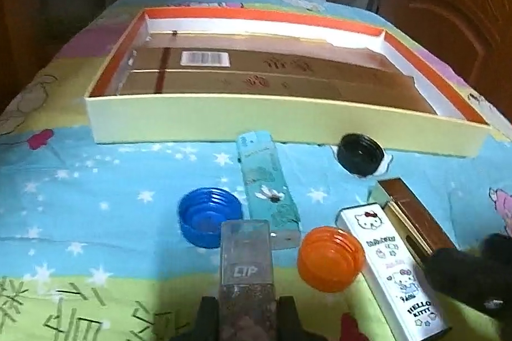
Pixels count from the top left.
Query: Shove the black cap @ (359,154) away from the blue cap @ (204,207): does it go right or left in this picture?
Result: right
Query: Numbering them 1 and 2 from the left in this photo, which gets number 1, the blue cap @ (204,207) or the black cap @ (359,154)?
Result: the blue cap
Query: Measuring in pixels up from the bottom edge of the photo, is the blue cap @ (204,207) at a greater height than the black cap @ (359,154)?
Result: no
